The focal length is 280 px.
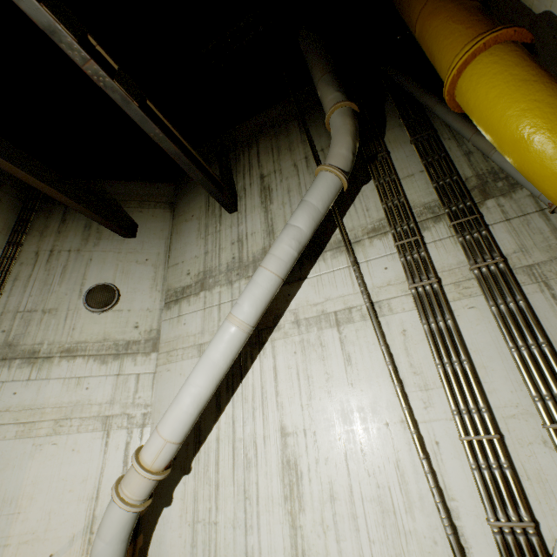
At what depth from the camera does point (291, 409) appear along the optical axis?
4.77 m

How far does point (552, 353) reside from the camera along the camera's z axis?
11.4 ft

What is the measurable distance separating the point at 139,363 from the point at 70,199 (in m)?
4.16

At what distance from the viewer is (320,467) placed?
424 centimetres

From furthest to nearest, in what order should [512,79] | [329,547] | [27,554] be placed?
[27,554] → [329,547] → [512,79]

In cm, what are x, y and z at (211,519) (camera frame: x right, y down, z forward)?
(-113, 402, 465)

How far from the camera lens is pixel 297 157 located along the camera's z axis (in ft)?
23.5

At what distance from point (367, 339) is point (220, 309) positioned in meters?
3.27

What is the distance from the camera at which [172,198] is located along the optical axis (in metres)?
8.88

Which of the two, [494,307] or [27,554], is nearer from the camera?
[494,307]

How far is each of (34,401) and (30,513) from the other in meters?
1.95

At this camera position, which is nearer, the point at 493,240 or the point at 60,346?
the point at 493,240

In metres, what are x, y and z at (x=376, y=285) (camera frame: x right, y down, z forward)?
(1.74, 0.13, 4.95)

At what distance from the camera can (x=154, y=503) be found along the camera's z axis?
205 inches

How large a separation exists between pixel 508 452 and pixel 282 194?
6.08 metres

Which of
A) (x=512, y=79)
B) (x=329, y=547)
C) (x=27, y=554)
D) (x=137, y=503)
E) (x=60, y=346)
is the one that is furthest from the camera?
(x=60, y=346)

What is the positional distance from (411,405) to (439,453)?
64 centimetres

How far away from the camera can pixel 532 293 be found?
392 centimetres

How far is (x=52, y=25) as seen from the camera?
12.5 feet

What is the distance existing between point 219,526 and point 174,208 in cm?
783

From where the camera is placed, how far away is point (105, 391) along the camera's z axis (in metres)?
6.09

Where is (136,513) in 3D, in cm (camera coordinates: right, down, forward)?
(-214, 354, 419)

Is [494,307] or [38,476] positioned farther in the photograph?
[38,476]
